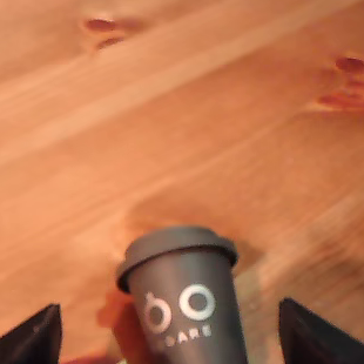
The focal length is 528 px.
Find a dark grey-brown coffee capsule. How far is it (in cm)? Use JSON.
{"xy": [184, 320], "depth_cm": 13.5}
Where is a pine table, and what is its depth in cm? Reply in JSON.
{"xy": [120, 92], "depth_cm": 24.2}
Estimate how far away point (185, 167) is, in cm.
21.1
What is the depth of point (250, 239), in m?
0.188
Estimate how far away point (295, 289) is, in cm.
17.5
